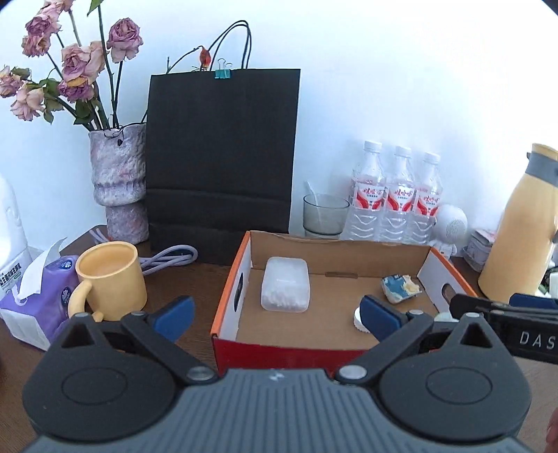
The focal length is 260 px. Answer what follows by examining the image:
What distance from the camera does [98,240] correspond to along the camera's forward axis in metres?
0.40

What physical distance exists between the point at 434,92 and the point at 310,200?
34.7cm

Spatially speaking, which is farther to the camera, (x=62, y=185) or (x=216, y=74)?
(x=62, y=185)

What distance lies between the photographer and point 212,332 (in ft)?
0.71

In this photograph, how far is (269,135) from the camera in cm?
36.1

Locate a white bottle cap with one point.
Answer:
[357,319]

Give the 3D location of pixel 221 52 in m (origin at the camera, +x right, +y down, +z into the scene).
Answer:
(-0.106, -0.341, 0.394)

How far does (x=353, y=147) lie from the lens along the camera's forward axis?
465 millimetres

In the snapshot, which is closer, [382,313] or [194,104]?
[382,313]

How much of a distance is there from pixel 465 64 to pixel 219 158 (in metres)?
0.55

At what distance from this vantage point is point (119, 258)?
0.33 metres

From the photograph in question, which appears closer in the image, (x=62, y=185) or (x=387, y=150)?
(x=387, y=150)

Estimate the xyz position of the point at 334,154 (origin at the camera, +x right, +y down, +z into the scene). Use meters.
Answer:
(0.109, -0.151, 0.476)

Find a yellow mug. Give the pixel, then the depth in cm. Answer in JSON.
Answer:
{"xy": [112, 281], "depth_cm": 26.9}

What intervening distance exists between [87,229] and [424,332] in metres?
0.75

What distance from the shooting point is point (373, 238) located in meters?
0.48

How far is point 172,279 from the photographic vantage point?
39.5cm

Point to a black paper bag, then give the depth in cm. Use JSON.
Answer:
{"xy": [223, 160], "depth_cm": 38.5}

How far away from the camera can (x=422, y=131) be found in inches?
17.09

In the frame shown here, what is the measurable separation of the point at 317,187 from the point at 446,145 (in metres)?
0.30
